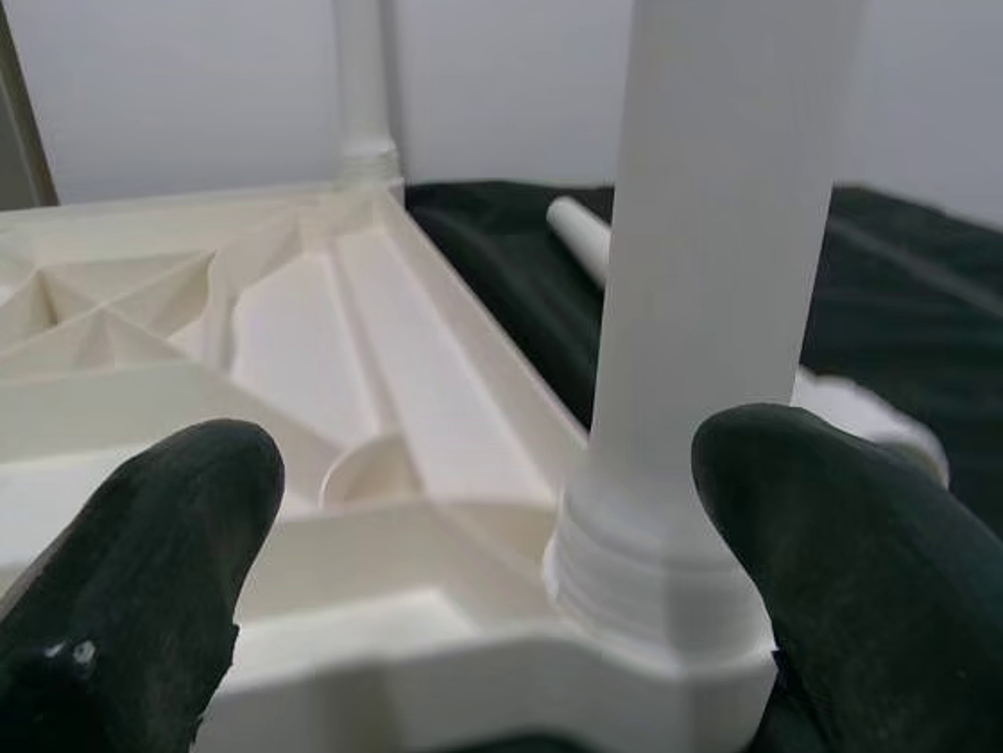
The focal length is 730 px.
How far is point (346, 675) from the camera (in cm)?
16.1
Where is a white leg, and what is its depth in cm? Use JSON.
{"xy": [745, 33], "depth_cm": 12.0}
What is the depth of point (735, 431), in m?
0.094
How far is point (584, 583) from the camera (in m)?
0.165
